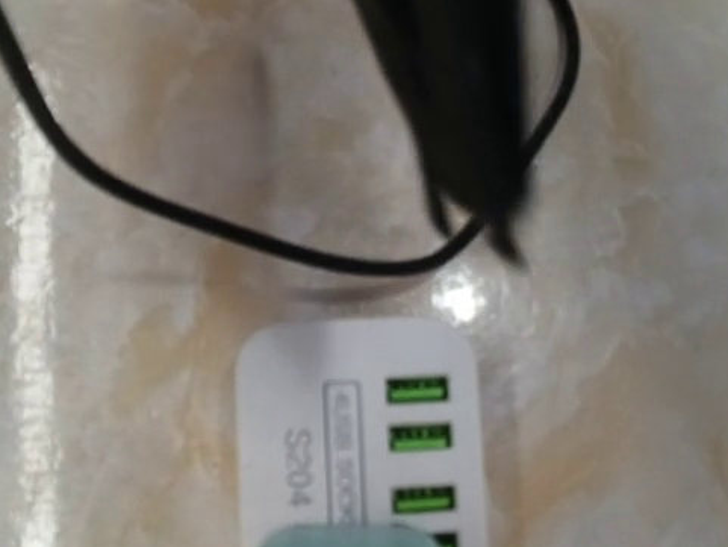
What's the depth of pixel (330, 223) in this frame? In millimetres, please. The camera is 187mm from pixel (330, 223).
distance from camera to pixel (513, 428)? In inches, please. Estimated at 7.2in.
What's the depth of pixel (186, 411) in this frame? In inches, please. Pixel (186, 411) sits about 7.0in away.
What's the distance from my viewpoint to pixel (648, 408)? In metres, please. It's 0.185m away.
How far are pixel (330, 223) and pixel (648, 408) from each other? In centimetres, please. approx 9.1cm
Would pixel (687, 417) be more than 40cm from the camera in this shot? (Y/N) N
